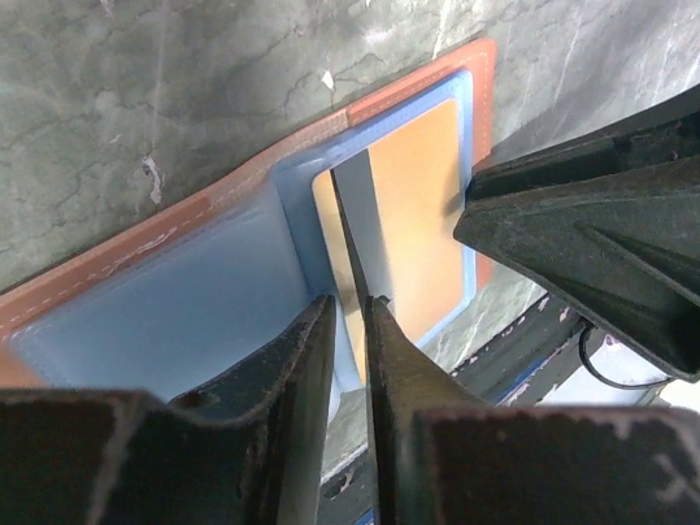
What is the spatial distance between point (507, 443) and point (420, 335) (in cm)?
16.1

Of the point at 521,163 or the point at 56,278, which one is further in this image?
the point at 521,163

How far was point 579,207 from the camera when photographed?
135 mm

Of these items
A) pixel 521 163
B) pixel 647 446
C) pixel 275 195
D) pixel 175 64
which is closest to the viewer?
pixel 647 446

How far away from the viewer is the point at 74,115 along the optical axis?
0.094 metres

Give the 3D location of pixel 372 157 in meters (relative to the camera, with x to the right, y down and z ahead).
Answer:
(0.006, -0.028, 0.137)

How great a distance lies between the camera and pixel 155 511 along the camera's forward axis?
0.037 metres

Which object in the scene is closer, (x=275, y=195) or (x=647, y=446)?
(x=647, y=446)

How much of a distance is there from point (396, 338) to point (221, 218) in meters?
0.051

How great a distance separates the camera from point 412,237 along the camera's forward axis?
0.532 feet

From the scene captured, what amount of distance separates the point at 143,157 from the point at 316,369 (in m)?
0.057

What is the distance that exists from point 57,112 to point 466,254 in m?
0.138

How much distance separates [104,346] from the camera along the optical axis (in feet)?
0.381

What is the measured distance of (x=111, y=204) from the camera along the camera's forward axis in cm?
10.7

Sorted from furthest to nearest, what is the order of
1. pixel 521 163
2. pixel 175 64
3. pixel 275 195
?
pixel 521 163
pixel 275 195
pixel 175 64

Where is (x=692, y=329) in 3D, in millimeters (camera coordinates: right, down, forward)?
(99, 19, 142)

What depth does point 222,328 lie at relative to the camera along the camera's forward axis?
134mm

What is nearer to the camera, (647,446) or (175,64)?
(647,446)

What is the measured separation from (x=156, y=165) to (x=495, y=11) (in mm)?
110

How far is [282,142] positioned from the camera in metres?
0.126

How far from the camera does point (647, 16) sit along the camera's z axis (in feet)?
0.691

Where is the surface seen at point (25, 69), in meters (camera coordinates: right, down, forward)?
(-0.055, -0.033, 0.086)

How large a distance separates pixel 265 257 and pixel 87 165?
0.047 m
